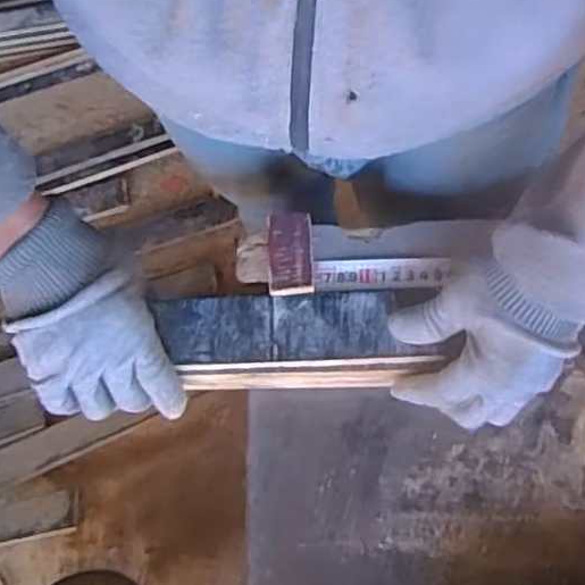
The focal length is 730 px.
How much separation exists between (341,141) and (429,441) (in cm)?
23.5

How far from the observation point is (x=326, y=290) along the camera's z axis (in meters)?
0.523

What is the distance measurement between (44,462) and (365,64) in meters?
1.068

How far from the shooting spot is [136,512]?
1.145 meters

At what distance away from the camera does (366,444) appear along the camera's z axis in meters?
0.545

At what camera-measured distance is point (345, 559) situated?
51.9cm

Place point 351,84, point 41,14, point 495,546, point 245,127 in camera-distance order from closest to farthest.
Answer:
point 351,84, point 245,127, point 495,546, point 41,14

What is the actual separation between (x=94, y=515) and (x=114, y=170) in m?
0.654

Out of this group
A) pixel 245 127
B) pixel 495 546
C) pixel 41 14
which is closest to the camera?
pixel 245 127

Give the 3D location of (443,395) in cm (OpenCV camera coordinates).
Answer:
(10.0, 6.7, 48.0)

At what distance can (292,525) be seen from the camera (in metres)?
0.530

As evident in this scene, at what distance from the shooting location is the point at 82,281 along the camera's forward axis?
48.4 cm

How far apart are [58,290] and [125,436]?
0.820m

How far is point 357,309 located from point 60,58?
4.423 feet

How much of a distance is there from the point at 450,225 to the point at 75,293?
269 mm

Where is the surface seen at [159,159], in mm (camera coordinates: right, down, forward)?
(-273, -278, 1515)

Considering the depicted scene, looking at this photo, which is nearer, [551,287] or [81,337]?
[551,287]

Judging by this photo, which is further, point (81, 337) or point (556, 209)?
point (81, 337)

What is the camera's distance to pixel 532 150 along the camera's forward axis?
0.552m

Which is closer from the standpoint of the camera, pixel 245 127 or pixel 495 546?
pixel 245 127

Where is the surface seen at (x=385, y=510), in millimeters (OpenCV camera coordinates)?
(68, 155, 528)

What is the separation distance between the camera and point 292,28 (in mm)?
385

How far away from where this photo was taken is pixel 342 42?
0.383m
